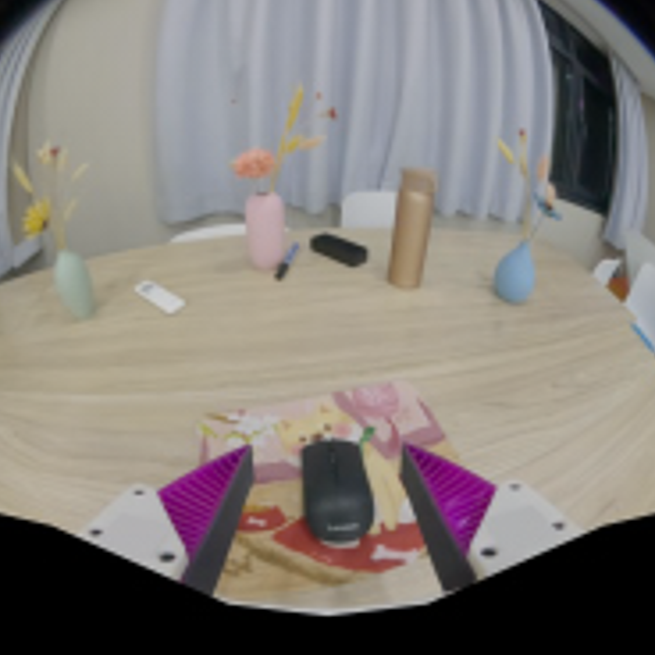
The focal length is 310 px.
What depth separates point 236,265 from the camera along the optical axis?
60.4 centimetres

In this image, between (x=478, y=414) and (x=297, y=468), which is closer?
(x=297, y=468)

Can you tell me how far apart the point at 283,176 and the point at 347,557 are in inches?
43.43

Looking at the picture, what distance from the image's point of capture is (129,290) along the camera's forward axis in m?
0.53

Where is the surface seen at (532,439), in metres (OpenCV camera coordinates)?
(0.249, 0.135, 0.299)

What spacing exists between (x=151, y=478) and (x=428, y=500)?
0.907 ft

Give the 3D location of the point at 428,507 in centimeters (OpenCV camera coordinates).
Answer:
(3.8, 6.8, 9.9)

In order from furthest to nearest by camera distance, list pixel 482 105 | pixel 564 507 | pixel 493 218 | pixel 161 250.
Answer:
pixel 493 218, pixel 482 105, pixel 161 250, pixel 564 507

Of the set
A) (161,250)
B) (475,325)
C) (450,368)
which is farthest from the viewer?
(161,250)

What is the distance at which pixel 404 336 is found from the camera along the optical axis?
446 mm

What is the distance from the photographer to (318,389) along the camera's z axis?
14.23 inches

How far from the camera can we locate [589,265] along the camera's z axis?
163.2 centimetres

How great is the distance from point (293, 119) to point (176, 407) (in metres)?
0.46

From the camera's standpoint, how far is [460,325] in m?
0.47

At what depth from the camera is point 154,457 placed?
0.27 meters

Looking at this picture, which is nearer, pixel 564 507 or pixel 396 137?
pixel 564 507

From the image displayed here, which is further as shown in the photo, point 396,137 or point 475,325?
point 396,137

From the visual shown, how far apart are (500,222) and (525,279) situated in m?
1.06

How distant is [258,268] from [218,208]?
0.62 m

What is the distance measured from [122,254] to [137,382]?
500 mm

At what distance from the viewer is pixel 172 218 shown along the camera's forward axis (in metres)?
0.97

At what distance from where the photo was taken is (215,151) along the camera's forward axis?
0.90 m

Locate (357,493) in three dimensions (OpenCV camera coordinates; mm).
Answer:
(24, 131, 222)
